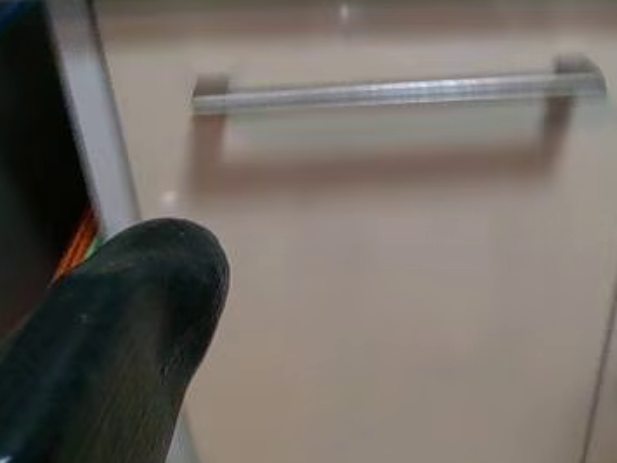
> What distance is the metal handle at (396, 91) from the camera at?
30.0 cm.
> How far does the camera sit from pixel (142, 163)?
31.4 cm.
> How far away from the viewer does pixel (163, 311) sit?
8.3 cm.
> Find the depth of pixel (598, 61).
30.1 cm.
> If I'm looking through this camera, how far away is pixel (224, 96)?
29.7 cm.
